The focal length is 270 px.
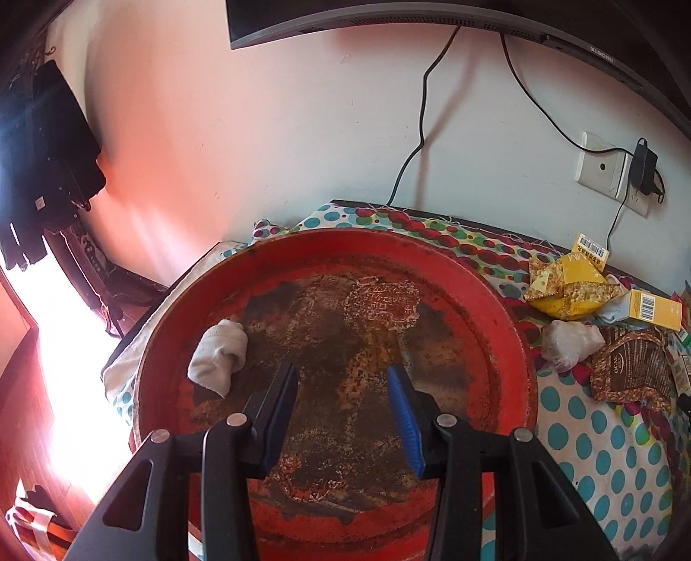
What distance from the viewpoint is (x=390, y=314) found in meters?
0.248

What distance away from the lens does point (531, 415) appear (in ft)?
0.407

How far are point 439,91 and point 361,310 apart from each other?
0.319 m

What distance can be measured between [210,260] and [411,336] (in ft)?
1.803

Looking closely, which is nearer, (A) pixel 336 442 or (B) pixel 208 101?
(A) pixel 336 442

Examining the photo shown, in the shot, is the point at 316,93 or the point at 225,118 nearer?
the point at 316,93

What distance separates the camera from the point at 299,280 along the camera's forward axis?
292mm

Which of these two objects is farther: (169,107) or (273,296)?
(169,107)

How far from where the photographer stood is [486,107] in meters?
0.252

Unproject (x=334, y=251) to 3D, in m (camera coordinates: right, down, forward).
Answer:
(-0.008, -0.054, 0.309)

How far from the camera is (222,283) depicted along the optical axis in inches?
10.64

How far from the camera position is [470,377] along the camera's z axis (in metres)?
0.190

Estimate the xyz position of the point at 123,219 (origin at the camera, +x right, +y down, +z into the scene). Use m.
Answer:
(-1.028, -0.371, 0.898)

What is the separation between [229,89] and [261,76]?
0.085 metres

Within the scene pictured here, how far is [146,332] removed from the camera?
0.443m

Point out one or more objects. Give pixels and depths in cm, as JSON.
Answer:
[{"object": "red tray", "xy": [509, 311], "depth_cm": 18.9}]

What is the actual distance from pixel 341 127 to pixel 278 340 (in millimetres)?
340

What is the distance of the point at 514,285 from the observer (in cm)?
26.2
